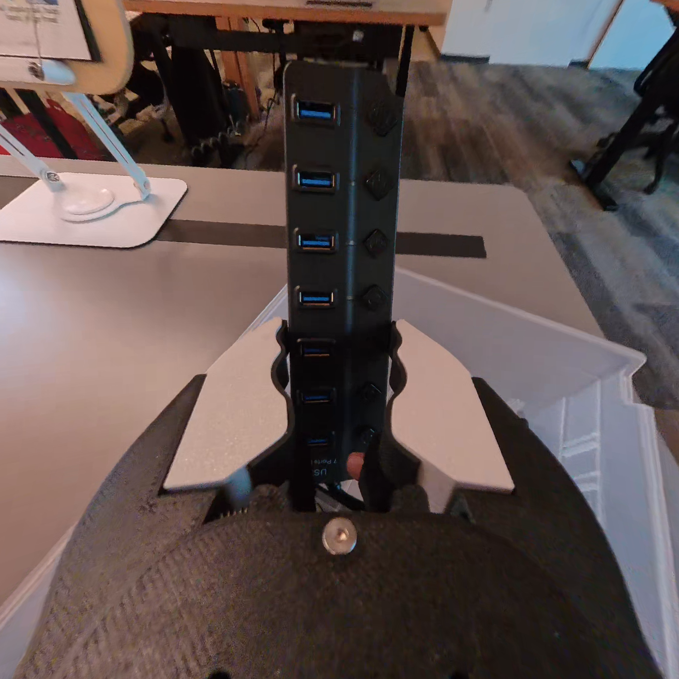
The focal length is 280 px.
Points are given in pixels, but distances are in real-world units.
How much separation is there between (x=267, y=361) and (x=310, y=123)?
8.8cm

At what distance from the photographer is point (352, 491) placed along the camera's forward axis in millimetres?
202

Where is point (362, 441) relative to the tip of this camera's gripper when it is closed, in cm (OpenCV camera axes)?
(1.2, 6.0, -0.1)

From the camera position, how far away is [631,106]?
2.57 m

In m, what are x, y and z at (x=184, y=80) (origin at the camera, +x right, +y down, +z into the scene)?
(-0.839, -1.396, 1.538)

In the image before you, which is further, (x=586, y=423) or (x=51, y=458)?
(x=51, y=458)

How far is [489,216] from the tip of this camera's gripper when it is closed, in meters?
0.39

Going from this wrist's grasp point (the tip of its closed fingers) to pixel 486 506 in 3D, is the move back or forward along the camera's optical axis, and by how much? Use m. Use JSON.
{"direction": "back", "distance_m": 0.086}

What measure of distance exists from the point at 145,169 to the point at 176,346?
1.229 feet

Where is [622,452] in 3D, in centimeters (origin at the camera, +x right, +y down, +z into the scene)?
(14.7, 5.9, 14.8)

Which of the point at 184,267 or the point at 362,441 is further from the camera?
the point at 184,267

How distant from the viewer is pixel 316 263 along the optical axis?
11.8 centimetres

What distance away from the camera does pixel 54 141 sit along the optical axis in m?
1.22

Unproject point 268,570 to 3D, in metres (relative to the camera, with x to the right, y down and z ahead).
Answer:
(-0.011, 0.037, 0.046)

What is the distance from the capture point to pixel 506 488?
2.43 inches

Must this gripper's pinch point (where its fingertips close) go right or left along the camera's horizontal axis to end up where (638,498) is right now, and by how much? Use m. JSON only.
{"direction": "right", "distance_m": 0.138}

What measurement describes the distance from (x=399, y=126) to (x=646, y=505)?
0.19 m

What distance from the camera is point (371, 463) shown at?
0.438ft

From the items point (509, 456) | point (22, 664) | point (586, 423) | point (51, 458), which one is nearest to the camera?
point (22, 664)

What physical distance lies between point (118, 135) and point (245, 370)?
2.76 meters

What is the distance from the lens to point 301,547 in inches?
1.90

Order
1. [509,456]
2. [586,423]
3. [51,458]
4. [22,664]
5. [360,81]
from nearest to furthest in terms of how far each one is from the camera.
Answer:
[22,664]
[509,456]
[360,81]
[586,423]
[51,458]

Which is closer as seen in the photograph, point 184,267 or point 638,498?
point 638,498

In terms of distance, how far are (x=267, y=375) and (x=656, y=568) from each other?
0.17m

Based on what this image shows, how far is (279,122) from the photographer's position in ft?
7.37

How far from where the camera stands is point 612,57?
3.15 m

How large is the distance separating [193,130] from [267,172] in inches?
69.21
